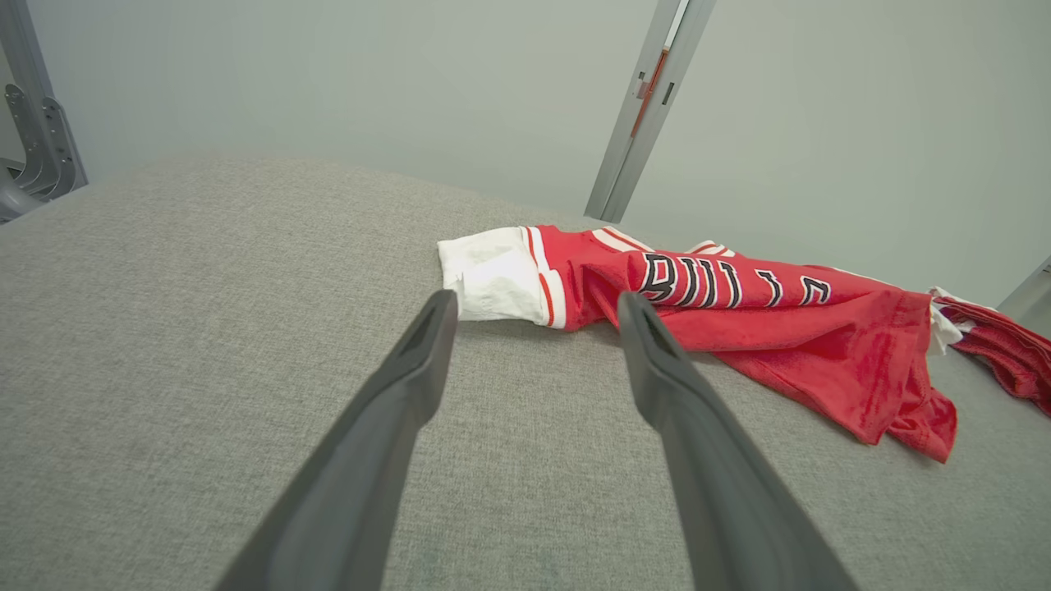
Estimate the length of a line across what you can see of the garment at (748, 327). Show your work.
Actual size ≈ 36.3 cm
Opposite edges: (439, 243), (929, 377)
Size in pixels = sqrt((929 - 439)^2 + (377 - 243)^2) = 508 px
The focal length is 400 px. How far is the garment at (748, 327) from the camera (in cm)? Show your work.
Depth = focal length * actual size / size in pixels = 400 * 36.3 / 508 = 28.6 cm
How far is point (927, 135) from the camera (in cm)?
68.2
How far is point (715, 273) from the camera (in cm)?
27.2
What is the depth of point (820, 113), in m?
0.67
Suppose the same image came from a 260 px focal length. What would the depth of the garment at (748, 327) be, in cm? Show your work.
Depth = focal length * actual size / size in pixels = 260 * 36.3 / 508 = 18.6 cm
